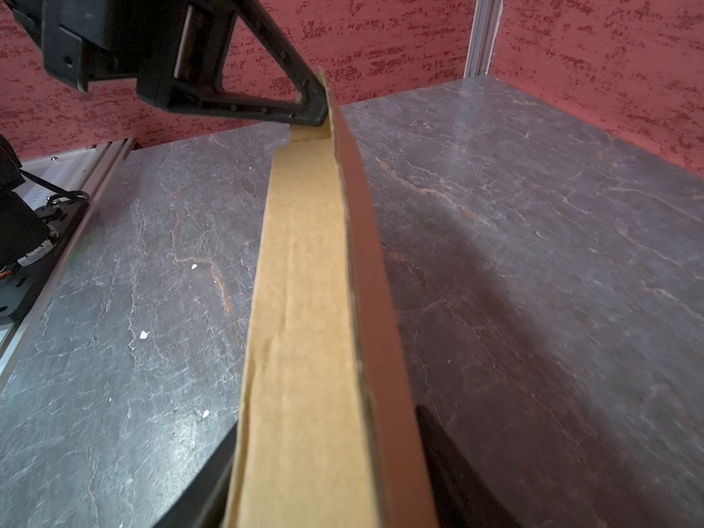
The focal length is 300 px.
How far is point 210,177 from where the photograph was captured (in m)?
0.428

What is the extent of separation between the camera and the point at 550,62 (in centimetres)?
51.2

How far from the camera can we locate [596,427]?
19.7 centimetres

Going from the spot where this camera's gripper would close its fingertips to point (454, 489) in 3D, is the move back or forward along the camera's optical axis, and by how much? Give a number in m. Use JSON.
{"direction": "back", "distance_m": 0.029}

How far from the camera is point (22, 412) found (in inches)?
8.47

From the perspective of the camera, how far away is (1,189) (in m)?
0.271

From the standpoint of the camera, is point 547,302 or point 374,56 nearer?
point 547,302

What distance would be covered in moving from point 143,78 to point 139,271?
24.4 cm

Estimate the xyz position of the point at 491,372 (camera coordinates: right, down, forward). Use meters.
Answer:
(0.098, 0.072, 0.221)

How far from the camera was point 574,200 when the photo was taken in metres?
0.339

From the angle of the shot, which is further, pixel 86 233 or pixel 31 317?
pixel 86 233

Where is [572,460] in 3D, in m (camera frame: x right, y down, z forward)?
(0.127, 0.107, 0.186)

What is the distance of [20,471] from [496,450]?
0.317 m

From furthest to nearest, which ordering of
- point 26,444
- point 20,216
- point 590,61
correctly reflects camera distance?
1. point 590,61
2. point 20,216
3. point 26,444

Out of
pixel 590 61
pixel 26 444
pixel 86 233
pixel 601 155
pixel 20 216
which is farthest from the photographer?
pixel 590 61

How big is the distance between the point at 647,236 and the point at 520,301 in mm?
151

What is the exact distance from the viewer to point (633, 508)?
172 millimetres

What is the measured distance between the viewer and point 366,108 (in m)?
0.550

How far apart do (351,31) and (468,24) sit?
246 mm

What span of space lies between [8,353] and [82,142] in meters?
0.459

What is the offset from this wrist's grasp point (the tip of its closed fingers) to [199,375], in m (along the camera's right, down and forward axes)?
(-0.114, 0.034, 0.134)

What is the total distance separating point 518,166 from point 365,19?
1.295 ft

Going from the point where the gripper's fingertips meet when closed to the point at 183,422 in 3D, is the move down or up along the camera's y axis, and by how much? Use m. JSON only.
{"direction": "down", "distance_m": 0.058}

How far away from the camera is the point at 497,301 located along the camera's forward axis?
0.260 metres

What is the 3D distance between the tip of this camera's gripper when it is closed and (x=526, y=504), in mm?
150

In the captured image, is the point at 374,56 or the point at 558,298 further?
the point at 374,56

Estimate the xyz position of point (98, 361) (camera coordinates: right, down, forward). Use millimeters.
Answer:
(-218, 79, 241)
